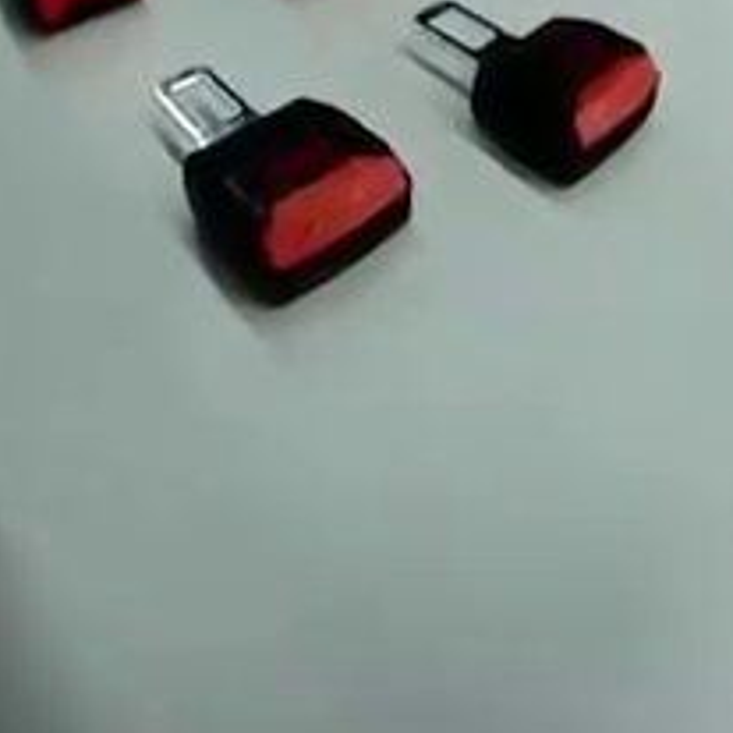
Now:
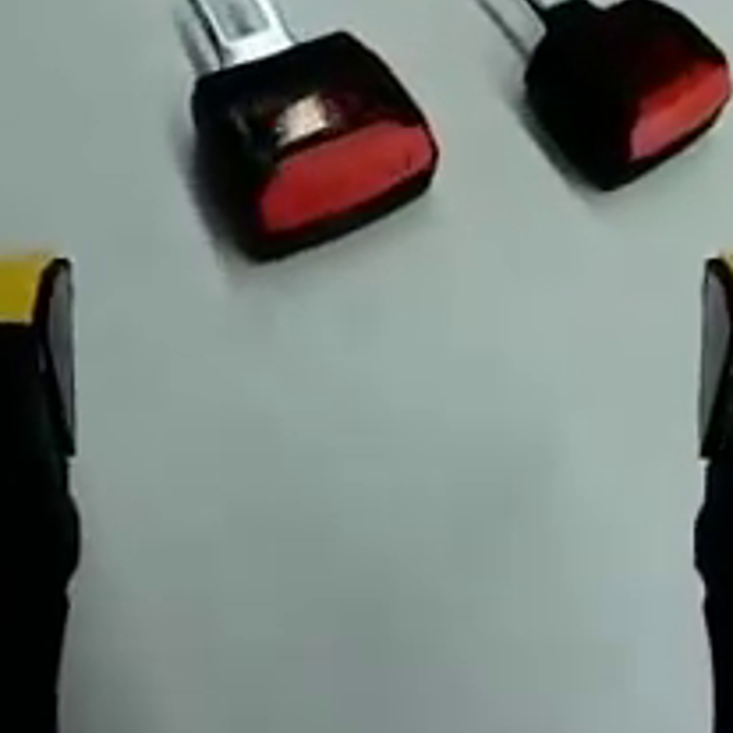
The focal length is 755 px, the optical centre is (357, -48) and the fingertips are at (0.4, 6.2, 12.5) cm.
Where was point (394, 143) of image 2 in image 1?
[372, 175]
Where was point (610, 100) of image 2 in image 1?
[552, 108]
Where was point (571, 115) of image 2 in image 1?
[520, 129]
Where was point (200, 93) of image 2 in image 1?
[189, 172]
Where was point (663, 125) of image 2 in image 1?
[604, 114]
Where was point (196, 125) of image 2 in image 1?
[191, 201]
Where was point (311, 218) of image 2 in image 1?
[312, 251]
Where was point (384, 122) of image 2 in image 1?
[358, 158]
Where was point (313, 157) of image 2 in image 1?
[303, 199]
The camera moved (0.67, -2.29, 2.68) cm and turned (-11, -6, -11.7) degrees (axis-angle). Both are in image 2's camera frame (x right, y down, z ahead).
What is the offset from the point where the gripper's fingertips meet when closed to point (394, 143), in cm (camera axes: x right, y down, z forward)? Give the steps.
In image 1: (372, 175)
Lens distortion: small
Without the rotation = (372, 175) rotated by (11, 6, 11.7) degrees = (419, 32)
Parallax in y = 32 − 143 = -111 px
Pixels from centre = 32 − (-48) = 80 px
Depth = (focal length × move down − pixels from centre × move ahead) ÷ parallax = (755 × (-2.29) − 80 × 2.68) ÷ (-111) = (-1728.95 − 214.4) ÷ (-111) = -1943.35 ÷ (-111) = 17.5 cm
Right of the camera = (x − centre x) × depth ÷ focal length = (394 − 357) × 17.5 ÷ 755 = 0.9 cm
Down from the camera = (y − centre y) × depth ÷ focal length = (143 − (-48)) × 17.5 ÷ 755 = 4.4 cm
Offset = (right, down, depth) − fingertips = (0.9, 4.4, 17.5) − (0.4, 6.2, 12.5) = (0.5, -1.8, 5.0) cm
Would closing now pinch that exact spot? no
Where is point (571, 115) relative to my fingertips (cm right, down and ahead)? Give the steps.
In image 1: (520, 129)
Lens distortion: small
Without the rotation = (520, 129) rotated by (11, 6, 11.7) degrees = (573, 21)
Parallax in y = 21 − 115 = -94 px
Pixels from centre = 21 − (-48) = 69 px
Depth = (focal length × move down − pixels from centre × move ahead) ÷ parallax = (755 × (-2.29) − 69 × 2.68) ÷ (-94) = (-1728.95 − 184.92) ÷ (-94) = -1913.87 ÷ (-94) = 20.4 cm
Right of the camera ≈ 6.1 cm
Down from the camera ≈ 4.6 cm
Offset = (right, down, depth) − fingertips = (6.1, 4.6, 20.4) − (0.4, 6.2, 12.5) = (5.7, -1.6, 7.9) cm
Would closing now pinch that exact spot? no
